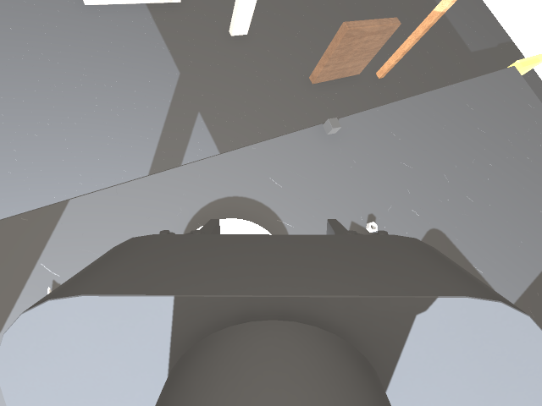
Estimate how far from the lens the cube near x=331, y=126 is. ~48.3 centimeters
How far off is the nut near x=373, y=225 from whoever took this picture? ~46.4 centimeters
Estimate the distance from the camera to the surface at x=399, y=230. ~48.4 centimeters
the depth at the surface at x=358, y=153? ~51.2 centimeters
